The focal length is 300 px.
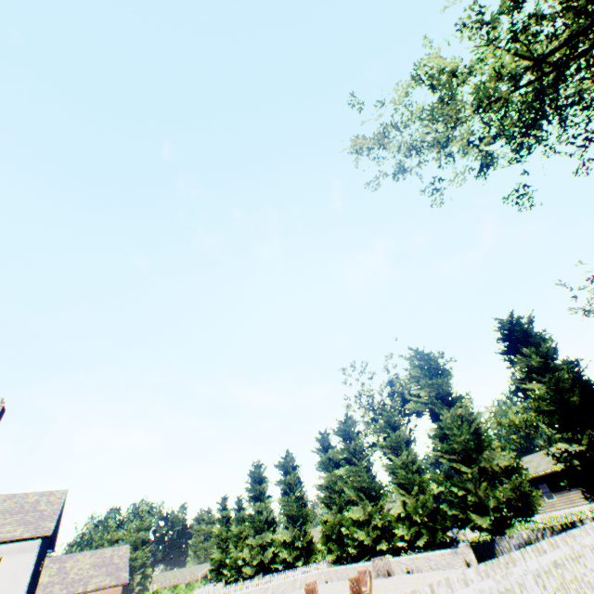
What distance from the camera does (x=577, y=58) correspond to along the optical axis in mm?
10289

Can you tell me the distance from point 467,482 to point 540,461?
79.0 feet

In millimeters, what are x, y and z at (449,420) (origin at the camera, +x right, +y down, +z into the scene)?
(10651, 8644, 20719)

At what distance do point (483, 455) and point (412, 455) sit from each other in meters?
6.25

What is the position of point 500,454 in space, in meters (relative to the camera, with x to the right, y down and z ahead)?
(12.89, 9.96, 18.80)

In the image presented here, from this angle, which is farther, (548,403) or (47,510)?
(47,510)

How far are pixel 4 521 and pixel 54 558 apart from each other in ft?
76.6

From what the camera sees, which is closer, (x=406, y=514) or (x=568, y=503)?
(x=406, y=514)

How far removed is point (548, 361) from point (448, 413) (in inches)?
272

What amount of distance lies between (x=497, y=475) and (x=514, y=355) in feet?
25.0

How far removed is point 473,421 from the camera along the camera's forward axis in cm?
2105

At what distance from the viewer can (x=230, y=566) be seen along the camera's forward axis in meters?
40.8

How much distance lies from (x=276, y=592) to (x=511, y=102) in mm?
33466

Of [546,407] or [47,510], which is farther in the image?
[47,510]

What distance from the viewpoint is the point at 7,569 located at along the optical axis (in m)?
23.0

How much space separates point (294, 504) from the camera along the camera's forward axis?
32.6 meters

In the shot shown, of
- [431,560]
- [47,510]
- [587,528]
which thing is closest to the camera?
[587,528]

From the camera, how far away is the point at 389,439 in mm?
24750

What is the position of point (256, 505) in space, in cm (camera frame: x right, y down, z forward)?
(-537, 2769, 3947)

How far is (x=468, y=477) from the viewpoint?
19.0 metres

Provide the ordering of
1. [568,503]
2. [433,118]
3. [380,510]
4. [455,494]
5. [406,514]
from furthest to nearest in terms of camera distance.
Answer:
[568,503] → [380,510] → [406,514] → [455,494] → [433,118]

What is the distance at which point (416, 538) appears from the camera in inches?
818

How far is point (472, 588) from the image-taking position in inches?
194
